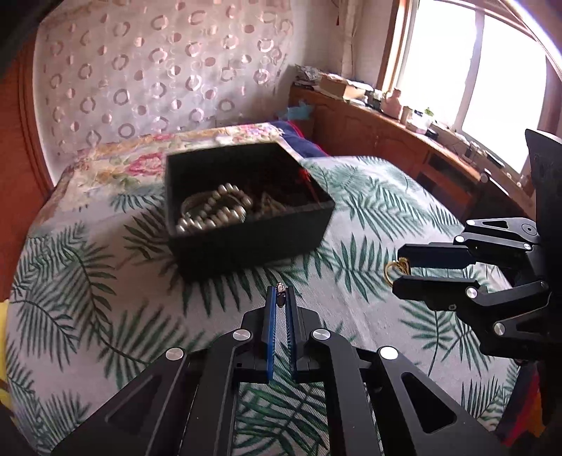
sensor-to-small metal charm at (280, 294) distance = 4.7 inches.
the point at (176, 189) behind the palm-leaf printed cloth at (105, 316) (depth) = 3.4 inches.
closest between the point at (294, 409) and the open black square box at (253, 242) = The point at (294, 409).
lens-to-point at (255, 71) distance = 59.8 inches.
depth at the point at (267, 370) = 2.6 inches.
the point at (145, 290) distance from lens = 5.9 inches.
